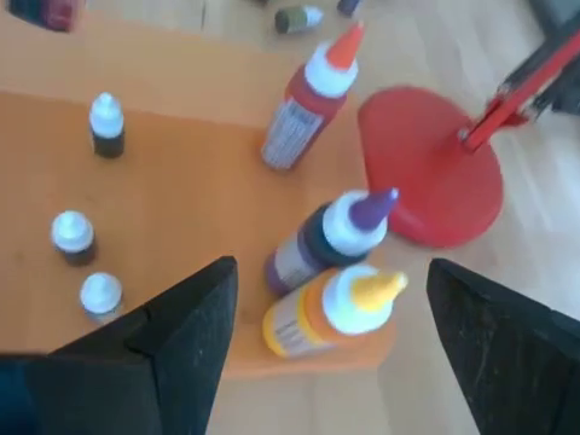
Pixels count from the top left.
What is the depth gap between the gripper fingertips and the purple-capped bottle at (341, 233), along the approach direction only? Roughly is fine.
Approx. 7cm
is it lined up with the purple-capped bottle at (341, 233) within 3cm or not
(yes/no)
Yes
